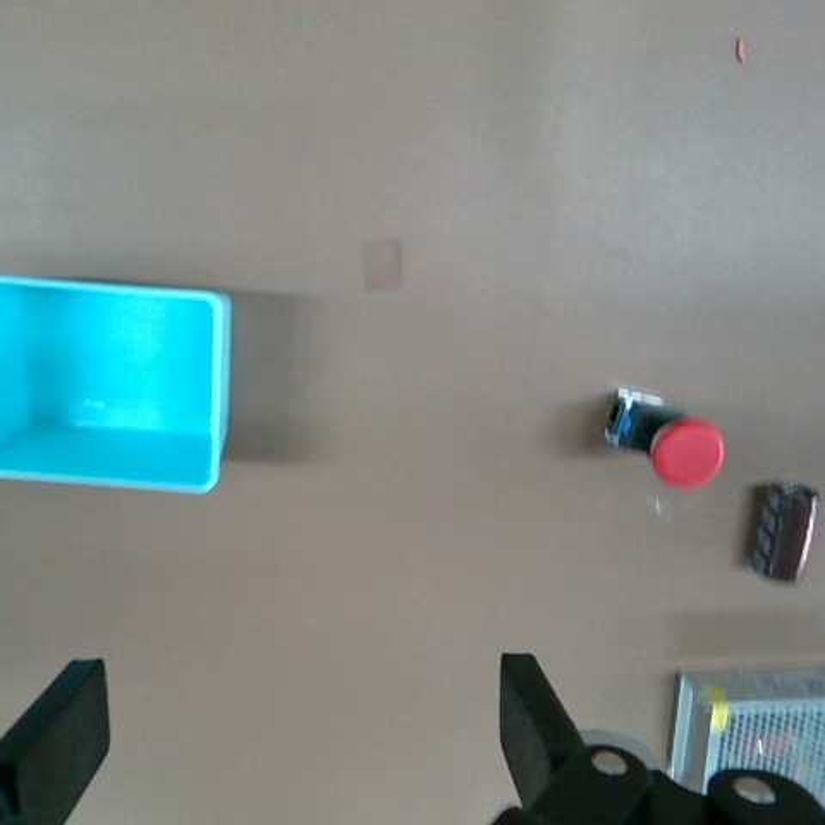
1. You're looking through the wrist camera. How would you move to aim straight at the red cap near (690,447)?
About 194 mm right and 30 mm up.
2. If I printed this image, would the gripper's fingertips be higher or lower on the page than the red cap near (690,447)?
In the image, the gripper's fingertips appear lower than the red cap near (690,447).
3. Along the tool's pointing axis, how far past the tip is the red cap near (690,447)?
The red cap near (690,447): 196 mm.
